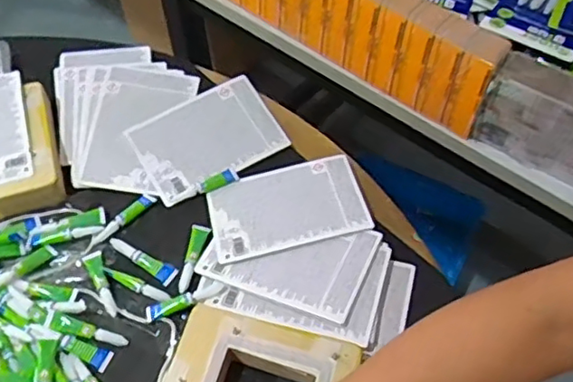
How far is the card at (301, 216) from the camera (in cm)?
67.9
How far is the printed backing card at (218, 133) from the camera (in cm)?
73.7
